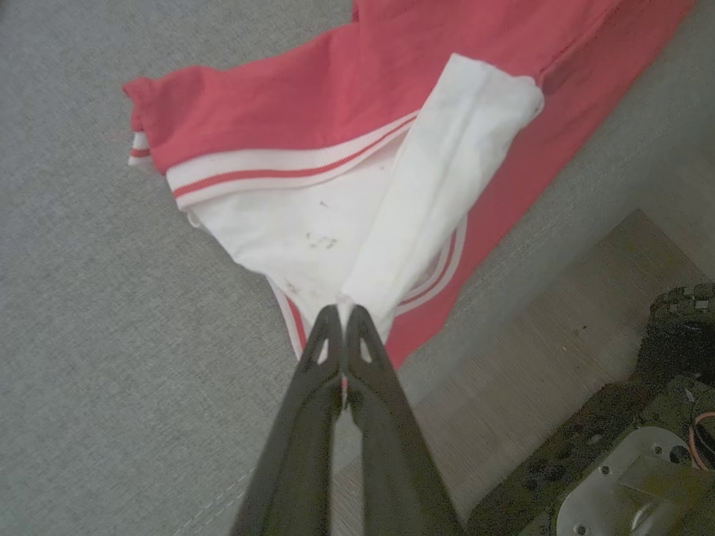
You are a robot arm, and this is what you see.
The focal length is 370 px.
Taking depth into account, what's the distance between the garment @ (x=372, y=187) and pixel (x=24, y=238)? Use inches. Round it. It's about 7 inches.
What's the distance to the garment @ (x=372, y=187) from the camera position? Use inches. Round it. Maybe 7 inches.
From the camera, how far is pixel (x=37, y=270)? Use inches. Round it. Roughly 7 inches.
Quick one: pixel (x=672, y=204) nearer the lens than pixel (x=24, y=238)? No.
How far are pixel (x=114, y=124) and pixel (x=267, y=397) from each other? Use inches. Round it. Roughly 6 inches.
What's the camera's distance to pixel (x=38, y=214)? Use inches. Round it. Around 7 inches.
